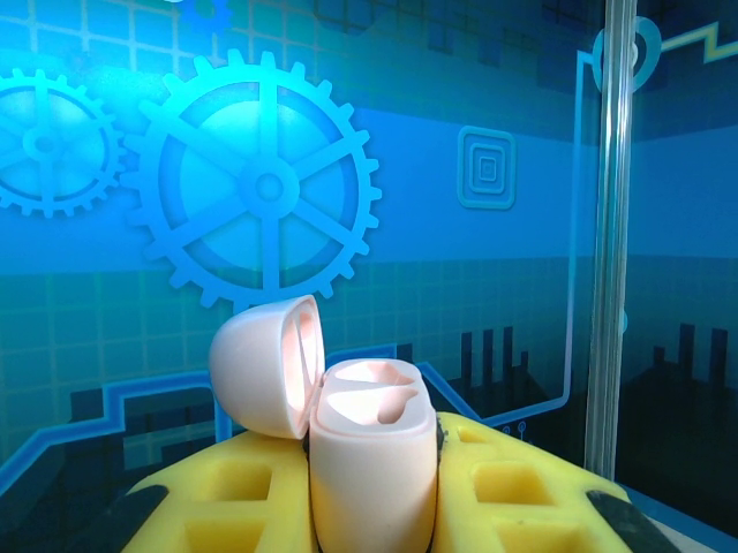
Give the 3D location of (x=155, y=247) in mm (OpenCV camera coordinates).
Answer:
(-212, -29, 443)

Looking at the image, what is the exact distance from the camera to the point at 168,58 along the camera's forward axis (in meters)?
0.437

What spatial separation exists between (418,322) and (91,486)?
407 mm

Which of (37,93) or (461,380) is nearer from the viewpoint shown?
(37,93)

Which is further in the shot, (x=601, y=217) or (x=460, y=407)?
(x=601, y=217)

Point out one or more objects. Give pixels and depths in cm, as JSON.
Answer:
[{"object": "lid", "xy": [268, 366], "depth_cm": 6.9}]

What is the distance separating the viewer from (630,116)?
753mm

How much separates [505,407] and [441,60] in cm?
52.6

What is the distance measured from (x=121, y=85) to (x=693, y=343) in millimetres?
839

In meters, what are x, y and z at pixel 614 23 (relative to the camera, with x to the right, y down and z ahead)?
(0.413, -0.425, 0.747)

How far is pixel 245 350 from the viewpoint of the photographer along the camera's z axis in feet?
0.230

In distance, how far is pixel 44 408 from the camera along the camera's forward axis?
15.87 inches

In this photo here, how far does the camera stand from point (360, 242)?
0.562 metres

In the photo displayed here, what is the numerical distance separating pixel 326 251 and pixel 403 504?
48.1cm

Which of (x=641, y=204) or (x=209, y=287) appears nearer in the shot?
(x=209, y=287)

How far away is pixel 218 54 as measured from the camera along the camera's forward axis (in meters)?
0.461

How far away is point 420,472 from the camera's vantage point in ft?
0.225

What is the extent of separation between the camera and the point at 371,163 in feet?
1.846
